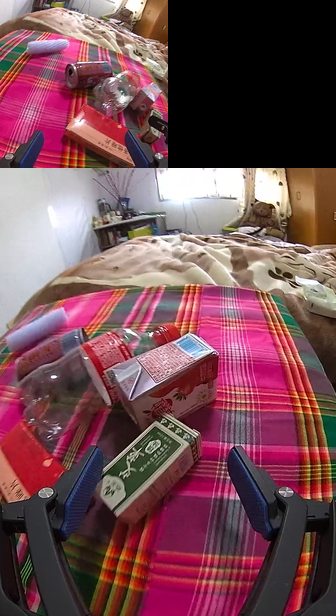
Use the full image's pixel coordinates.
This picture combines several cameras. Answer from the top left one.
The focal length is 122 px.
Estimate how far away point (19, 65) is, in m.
0.23
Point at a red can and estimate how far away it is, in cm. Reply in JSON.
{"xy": [88, 76], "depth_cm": 21.1}
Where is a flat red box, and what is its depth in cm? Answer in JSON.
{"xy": [100, 136], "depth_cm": 15.6}
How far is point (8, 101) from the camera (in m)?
0.16
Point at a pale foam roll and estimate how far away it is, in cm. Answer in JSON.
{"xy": [48, 47], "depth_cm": 26.9}
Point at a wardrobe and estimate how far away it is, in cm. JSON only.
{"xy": [163, 9], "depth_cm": 129.6}
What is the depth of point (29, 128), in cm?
15.0
